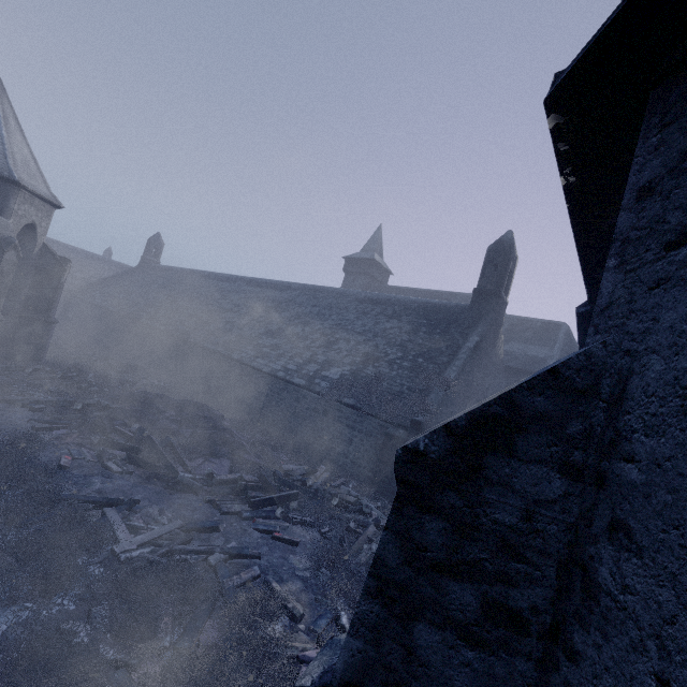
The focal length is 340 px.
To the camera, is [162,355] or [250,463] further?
[162,355]

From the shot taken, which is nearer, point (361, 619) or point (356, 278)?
point (361, 619)

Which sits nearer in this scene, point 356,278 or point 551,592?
point 551,592

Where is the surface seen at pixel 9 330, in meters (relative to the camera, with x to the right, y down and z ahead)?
(-14.98, -0.60, 15.39)

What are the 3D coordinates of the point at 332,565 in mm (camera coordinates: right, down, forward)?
(-242, 4757, 7371)

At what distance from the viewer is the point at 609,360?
2.16 meters

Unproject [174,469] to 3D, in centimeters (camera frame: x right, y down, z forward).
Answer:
(-473, 353, 961)

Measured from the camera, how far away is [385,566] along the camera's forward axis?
2.42 m

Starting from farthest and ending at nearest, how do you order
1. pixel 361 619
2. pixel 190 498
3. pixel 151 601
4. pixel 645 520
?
pixel 190 498
pixel 151 601
pixel 361 619
pixel 645 520

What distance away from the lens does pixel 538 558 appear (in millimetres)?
2154

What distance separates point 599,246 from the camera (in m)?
5.18

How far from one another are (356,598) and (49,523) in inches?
235

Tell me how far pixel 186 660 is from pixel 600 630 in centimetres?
521

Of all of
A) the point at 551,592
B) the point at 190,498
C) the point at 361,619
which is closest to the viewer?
the point at 551,592

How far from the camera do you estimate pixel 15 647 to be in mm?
4090

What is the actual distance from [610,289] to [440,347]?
1331 centimetres

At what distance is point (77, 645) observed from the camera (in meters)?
4.16

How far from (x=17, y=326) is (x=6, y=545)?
14.6 meters

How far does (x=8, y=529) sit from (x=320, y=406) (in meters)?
10.2

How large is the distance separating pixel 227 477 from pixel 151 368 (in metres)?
17.7

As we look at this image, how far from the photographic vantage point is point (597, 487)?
2146 millimetres

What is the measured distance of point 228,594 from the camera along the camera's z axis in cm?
572

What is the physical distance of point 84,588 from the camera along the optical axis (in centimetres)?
527
